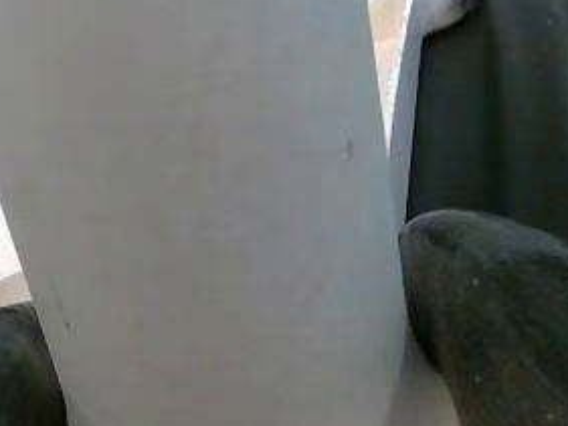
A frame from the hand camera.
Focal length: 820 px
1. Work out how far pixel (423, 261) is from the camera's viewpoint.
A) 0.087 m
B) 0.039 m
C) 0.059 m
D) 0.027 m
A)
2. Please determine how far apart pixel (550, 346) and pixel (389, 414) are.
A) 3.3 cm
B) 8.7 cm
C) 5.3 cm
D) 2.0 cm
D)
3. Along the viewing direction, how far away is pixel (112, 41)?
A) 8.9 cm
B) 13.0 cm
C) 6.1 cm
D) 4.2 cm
C)
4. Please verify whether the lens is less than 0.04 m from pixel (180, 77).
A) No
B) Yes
A)
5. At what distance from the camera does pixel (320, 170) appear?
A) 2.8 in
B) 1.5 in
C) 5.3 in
A)
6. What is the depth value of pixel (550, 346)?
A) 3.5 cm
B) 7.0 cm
B)
